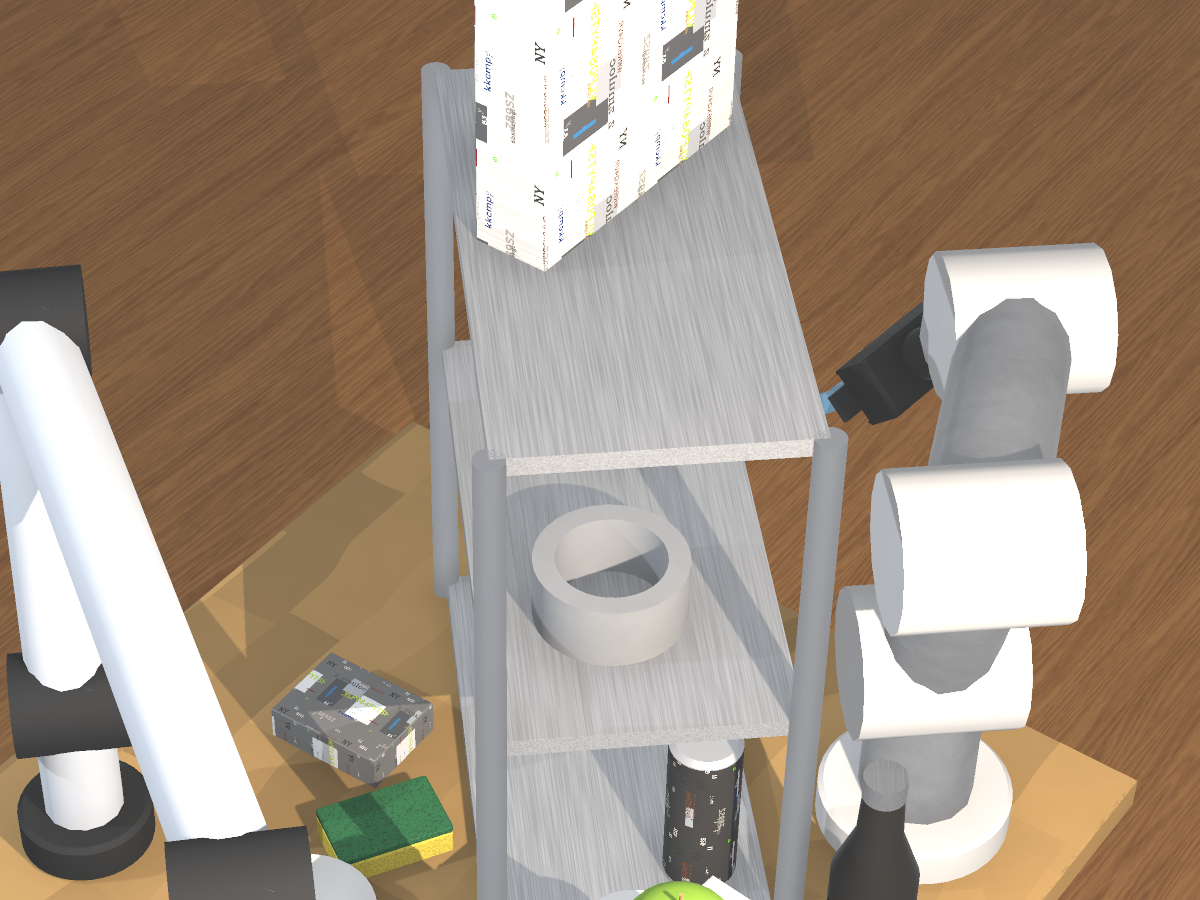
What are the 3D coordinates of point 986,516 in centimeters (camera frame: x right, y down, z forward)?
(24.6, 4.2, 188.9)

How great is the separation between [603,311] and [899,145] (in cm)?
217.0

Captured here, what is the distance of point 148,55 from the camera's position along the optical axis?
4.093 meters

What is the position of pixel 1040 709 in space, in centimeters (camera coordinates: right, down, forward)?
(47.2, 27.8, 317.9)

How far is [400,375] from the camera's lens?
3581 millimetres

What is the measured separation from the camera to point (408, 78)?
4.062 meters

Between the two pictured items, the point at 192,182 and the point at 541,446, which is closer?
the point at 541,446

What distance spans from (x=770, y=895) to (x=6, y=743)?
122.2cm

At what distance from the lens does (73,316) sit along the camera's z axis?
193.3 cm

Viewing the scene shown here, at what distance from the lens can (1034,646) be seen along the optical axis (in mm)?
3251

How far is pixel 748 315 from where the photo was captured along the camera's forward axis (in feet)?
6.085

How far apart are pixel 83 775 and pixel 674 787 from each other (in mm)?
418

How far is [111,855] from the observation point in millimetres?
2130

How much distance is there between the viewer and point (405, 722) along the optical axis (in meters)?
2.228

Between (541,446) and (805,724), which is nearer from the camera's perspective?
(541,446)

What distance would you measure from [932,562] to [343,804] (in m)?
0.525

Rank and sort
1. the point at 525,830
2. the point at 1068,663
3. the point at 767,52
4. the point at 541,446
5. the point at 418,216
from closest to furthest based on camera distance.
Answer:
the point at 541,446, the point at 525,830, the point at 1068,663, the point at 418,216, the point at 767,52
